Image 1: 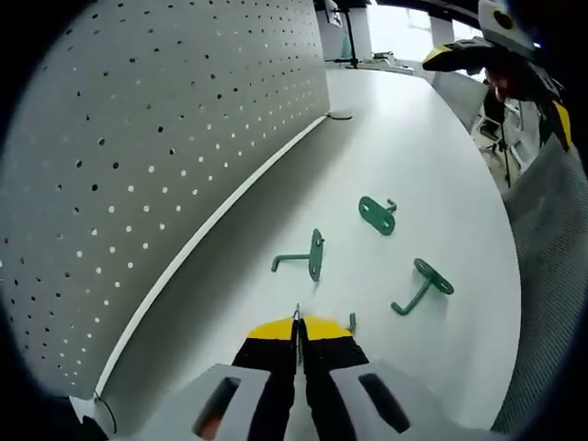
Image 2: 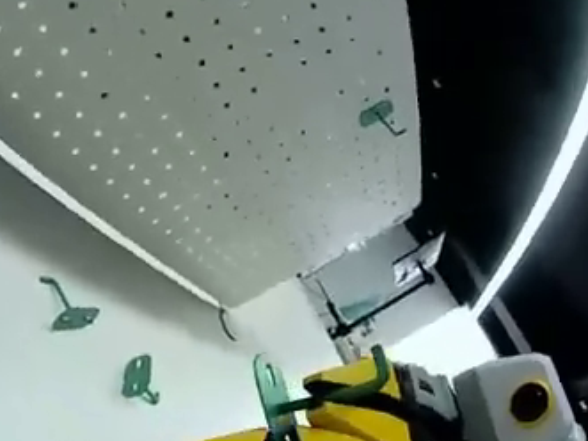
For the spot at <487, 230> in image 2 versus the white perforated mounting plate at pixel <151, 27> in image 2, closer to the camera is the white perforated mounting plate at pixel <151, 27> in image 2.
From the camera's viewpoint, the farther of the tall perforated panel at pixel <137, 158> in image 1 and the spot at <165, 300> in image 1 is the spot at <165, 300> in image 1.
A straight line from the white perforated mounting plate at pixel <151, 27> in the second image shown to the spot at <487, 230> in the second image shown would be 451.0 cm long.
